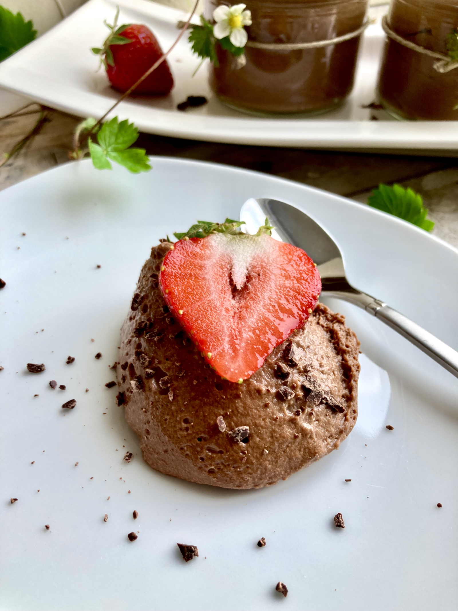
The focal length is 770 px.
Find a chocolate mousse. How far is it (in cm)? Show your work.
Position in the image: (226, 409)
Edges: (118, 374), (355, 418)
Apparent span = √((355 − 118)² + (418 − 374)²) = 241 px
True span ≈ 6.4 cm
Distance = focal length × true span / apparent span = 770 × 6.4 / 241 = 20.4 cm
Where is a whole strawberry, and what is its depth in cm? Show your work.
Position in the image: (134, 59)
Edges: (104, 22), (165, 94)
Apparent span = √((165 − 104)² + (94 − 22)²) = 94 px
True span ≈ 3.8 cm
Distance = focal length × true span / apparent span = 770 × 3.8 / 94 = 31.1 cm
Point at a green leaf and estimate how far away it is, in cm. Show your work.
Position in the image: (401, 204)
Edges: (372, 190), (433, 223)
Apparent span = √((433 − 372)² + (223 − 190)²) = 69 px
True span ≈ 2.5 cm
Distance = focal length × true span / apparent span = 770 × 2.5 / 69 = 27.9 cm
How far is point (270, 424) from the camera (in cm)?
20.3
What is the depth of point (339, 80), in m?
0.303
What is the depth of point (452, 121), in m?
0.292
